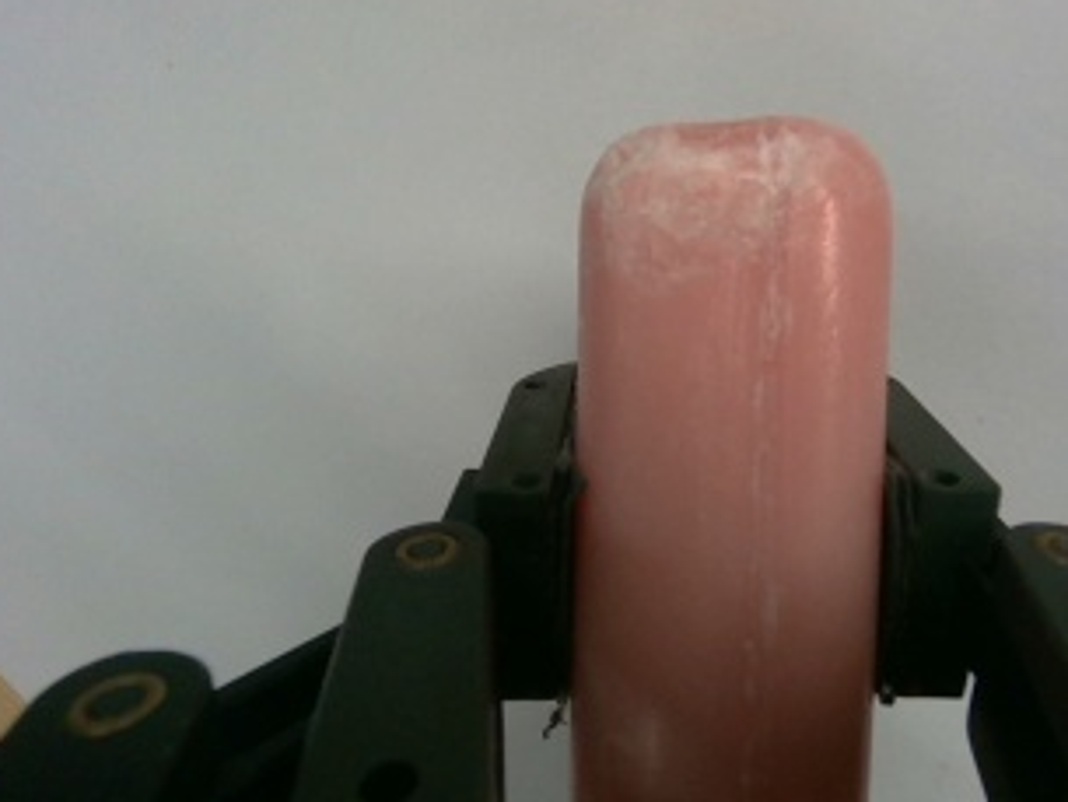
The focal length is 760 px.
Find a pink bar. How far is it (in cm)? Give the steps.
Location: (737, 208)
Edges: (580, 457), (881, 465)
Size in the image = sqrt((881 - 580)^2 + (465 - 457)^2) = 301 px
Actual size ≈ 3.0 cm
Distance from the camera = focal length * actual size / size in the image = 760 * 3.0 / 301 = 7.6 cm
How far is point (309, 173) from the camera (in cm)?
18.2
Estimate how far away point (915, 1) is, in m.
0.179
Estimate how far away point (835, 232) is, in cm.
7.0
